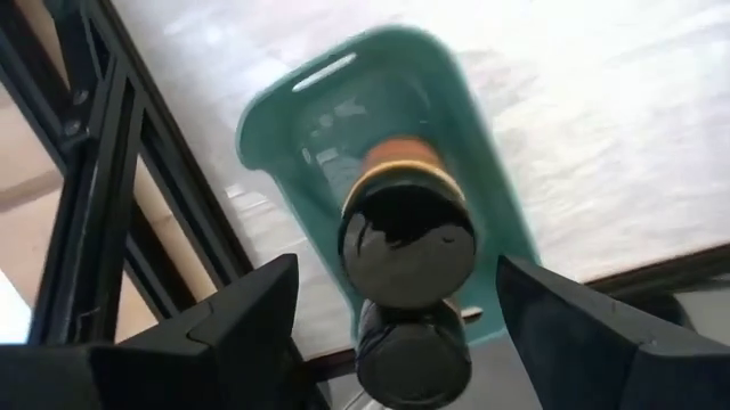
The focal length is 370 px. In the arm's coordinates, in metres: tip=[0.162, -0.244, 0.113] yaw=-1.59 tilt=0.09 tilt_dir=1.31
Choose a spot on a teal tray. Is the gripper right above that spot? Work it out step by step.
Teal tray: pixel (501, 216)
Going straight down, the gripper lands at: (401, 173)
Offset right in the image: about 0.050 m
Offset up in the image: about -0.011 m
Image right, in the arm's axes = (cos(yaw), sin(yaw)) = (cos(-1.59), sin(-1.59)) = (-0.019, -1.000)
Image up, in the arm's axes = (-sin(yaw), cos(yaw)) = (1.000, -0.019)
Move = offset right * image right + offset up * image up = 0.050 * (-0.019, -1.000) + (-0.011) * (1.000, -0.019) = (-0.012, -0.050) m
New position = tip + move = (0.162, -0.244) + (-0.012, -0.050) = (0.150, -0.294) m
Length of the move = sqrt((-0.012)^2 + (-0.050)^2) = 0.051 m
Lined up (within 0.02 m)? 0.051 >= 0.02, so no
